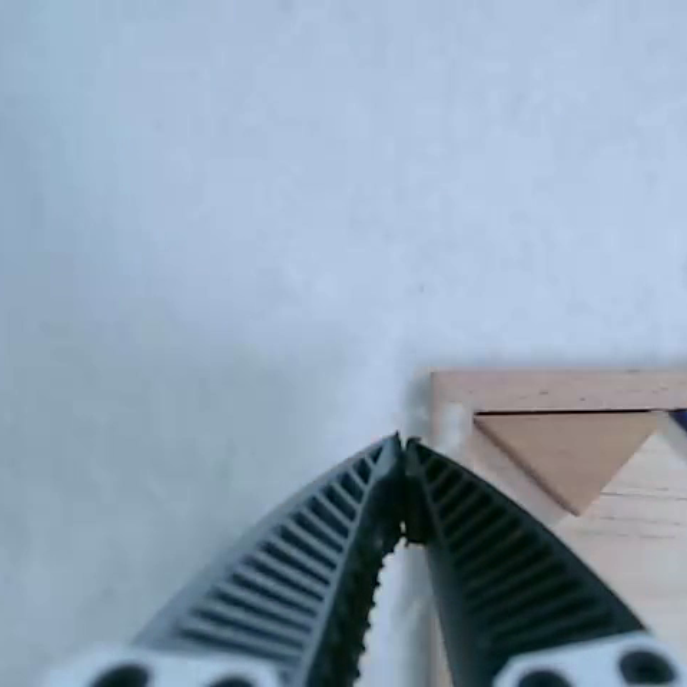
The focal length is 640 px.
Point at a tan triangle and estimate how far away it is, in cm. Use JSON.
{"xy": [568, 451], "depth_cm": 16.2}
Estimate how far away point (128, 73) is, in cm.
17.0
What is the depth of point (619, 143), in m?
0.18
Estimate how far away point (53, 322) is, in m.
0.16
